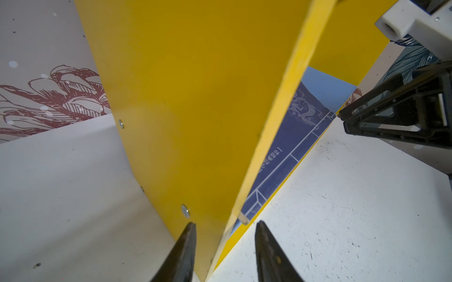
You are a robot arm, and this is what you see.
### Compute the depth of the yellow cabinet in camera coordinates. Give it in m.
About 0.057 meters

